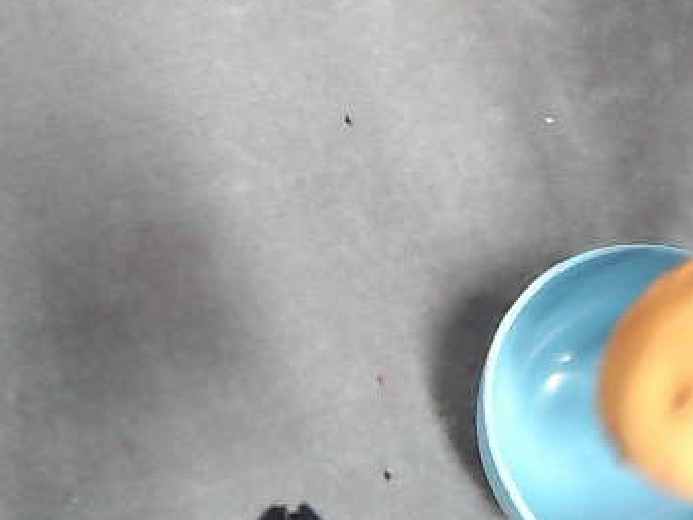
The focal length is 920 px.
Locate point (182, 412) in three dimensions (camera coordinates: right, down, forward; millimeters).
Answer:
(-59, 55, 329)

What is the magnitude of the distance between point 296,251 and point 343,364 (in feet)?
0.159

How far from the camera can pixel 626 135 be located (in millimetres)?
408

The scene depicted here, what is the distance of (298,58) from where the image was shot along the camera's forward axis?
1.297 ft

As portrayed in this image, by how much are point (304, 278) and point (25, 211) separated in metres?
0.109

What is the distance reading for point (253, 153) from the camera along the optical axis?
1.229ft

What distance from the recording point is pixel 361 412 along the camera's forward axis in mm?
341

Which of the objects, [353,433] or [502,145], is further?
[502,145]

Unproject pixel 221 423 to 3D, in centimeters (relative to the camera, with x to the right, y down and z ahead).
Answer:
(-4.5, 5.9, 33.0)

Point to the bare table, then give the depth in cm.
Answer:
(31, 227), 34.6 cm

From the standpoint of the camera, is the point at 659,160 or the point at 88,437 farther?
the point at 659,160

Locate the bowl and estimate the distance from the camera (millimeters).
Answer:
(559,474), 342 millimeters

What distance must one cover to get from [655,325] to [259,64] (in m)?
0.220

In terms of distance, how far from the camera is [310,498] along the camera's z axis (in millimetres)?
325

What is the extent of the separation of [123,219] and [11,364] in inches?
2.75

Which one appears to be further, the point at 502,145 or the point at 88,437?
the point at 502,145

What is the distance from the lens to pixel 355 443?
1.102 feet

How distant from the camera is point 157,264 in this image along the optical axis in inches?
13.76

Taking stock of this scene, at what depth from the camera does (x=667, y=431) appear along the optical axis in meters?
0.219
